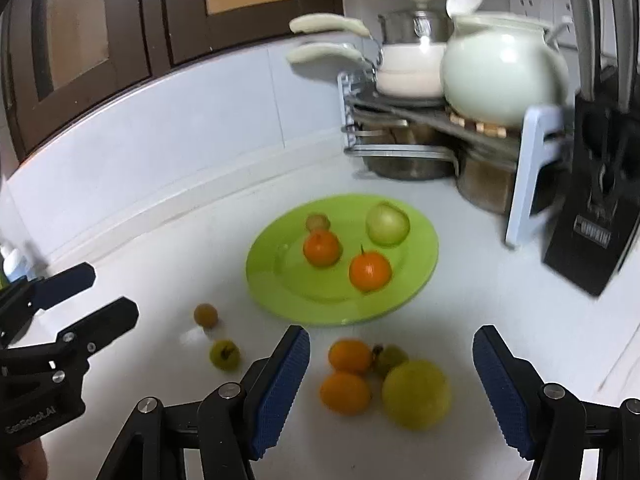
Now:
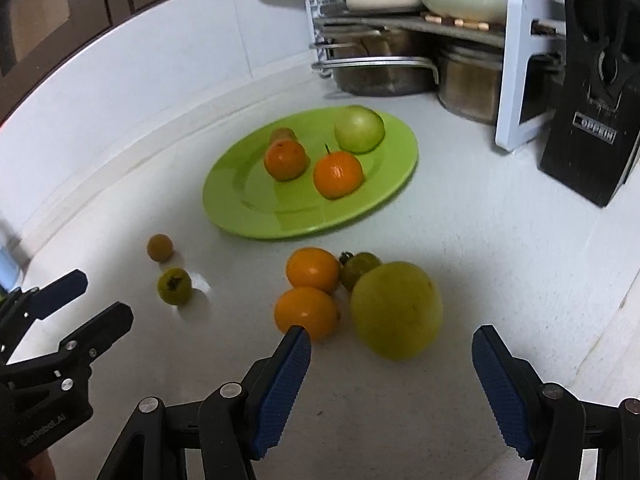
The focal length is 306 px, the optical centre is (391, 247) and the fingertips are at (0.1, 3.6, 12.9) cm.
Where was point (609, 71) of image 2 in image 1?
[608, 182]
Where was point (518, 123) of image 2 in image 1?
[527, 220]
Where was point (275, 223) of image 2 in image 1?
[313, 309]
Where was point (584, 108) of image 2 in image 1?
[585, 213]
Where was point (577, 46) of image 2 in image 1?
[582, 158]
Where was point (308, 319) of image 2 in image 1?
[346, 397]
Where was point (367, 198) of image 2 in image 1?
[394, 295]
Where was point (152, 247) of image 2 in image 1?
[198, 314]
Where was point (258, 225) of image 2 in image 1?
[298, 309]
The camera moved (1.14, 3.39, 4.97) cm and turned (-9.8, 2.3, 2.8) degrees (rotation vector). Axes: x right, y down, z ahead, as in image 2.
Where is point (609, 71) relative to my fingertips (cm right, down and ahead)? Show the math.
Same point in image 1: (608, 182)
Lens distortion: too large to triangulate
Depth ≈ 16.5 cm
Right of the camera ≈ 17.2 cm
Down from the camera ≈ -13.9 cm
Offset = (right, down, depth) - fingertips = (17.2, -13.9, 16.5) - (0.1, 3.6, 12.9) = (17.1, -17.5, 3.6) cm
Between the fingers? no
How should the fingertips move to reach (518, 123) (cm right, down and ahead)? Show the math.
Same point in image 1: (527, 220)
Lens distortion: too large to triangulate
Depth ≈ 26.5 cm
Right of the camera ≈ 12.6 cm
Down from the camera ≈ -12.3 cm
Offset = (right, down, depth) - fingertips = (12.6, -12.3, 26.5) - (0.1, 3.6, 12.9) = (12.5, -15.9, 13.6) cm
Between the fingers? no
